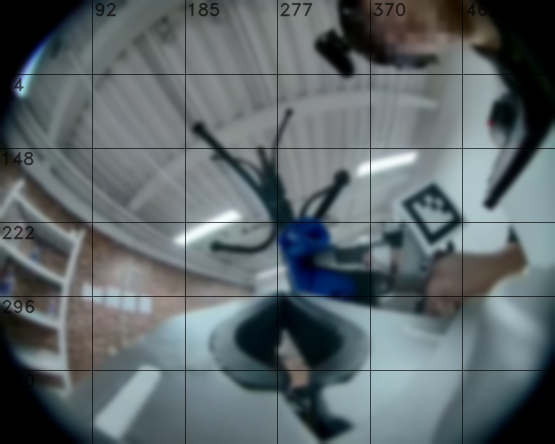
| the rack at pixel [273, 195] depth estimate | 0.26 m |
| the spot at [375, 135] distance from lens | 1.73 m |
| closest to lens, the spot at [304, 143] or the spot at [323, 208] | the spot at [323, 208] |
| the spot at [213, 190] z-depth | 1.86 m |
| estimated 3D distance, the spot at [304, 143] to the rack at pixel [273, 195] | 1.84 m |
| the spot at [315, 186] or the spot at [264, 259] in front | the spot at [315, 186] |
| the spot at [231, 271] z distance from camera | 3.92 m |
